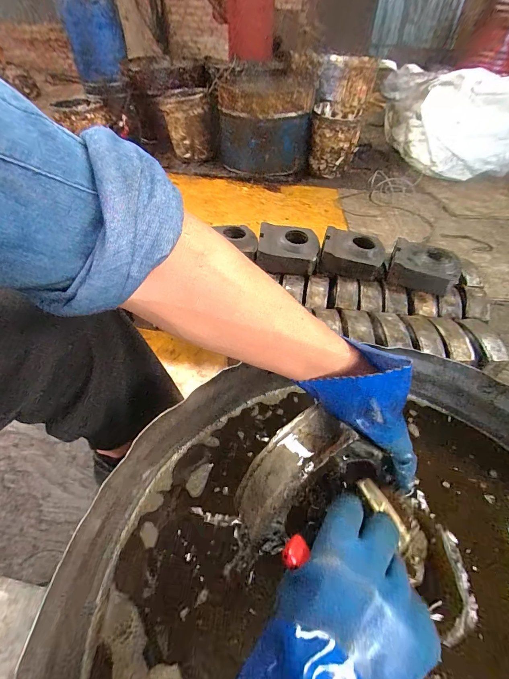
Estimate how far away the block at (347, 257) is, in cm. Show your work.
Edges: (321, 249), (383, 263)
Real span ≈ 19.9 cm
Span in pixels = √((383 − 321)² + (263 − 249)²) = 64 px
Focal length ≈ 320 px
Depth = focal length × real span / span in pixels = 320 × 19.9 / 64 = 99.5 cm
